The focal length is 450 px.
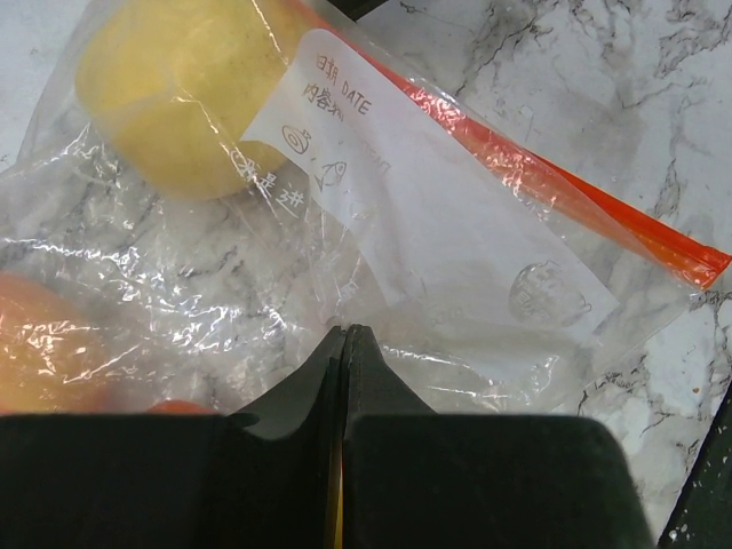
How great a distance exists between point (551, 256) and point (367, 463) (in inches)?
5.20

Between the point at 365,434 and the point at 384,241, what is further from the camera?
the point at 384,241

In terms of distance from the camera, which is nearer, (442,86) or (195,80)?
(195,80)

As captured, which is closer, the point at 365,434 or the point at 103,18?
the point at 365,434

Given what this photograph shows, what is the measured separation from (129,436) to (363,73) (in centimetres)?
13.8

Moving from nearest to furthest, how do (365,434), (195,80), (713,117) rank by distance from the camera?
(365,434), (195,80), (713,117)

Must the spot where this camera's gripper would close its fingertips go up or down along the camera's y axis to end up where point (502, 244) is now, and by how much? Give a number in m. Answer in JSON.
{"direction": "up", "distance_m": 0.030}

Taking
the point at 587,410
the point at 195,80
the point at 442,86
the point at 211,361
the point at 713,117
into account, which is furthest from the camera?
the point at 713,117

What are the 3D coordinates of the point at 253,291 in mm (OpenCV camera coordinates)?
(-51, 5, 197)

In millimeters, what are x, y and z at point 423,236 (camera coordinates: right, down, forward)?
(18, -15, 148)

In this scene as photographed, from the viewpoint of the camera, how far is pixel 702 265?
5.58 inches

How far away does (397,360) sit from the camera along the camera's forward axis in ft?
0.64

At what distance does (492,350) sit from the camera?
166mm

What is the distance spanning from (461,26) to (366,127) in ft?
0.46

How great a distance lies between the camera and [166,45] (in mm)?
145

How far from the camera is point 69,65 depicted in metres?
0.20

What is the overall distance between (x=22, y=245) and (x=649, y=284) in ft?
0.96

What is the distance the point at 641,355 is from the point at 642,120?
0.427 feet

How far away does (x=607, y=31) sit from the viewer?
10.08 inches

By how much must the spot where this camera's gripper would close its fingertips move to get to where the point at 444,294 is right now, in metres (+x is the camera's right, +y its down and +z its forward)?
(0.032, -0.014, 0.003)

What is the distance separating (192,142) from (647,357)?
22.5 cm

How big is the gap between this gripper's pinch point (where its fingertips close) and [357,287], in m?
0.04

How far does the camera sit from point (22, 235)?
7.38 inches

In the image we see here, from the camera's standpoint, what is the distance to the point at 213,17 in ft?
0.48

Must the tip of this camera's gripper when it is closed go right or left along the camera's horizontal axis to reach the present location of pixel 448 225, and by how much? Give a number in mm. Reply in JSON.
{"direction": "right", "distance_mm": 33}

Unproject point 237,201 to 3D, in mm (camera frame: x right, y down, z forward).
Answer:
(-59, -35, 198)

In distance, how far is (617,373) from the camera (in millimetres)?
215
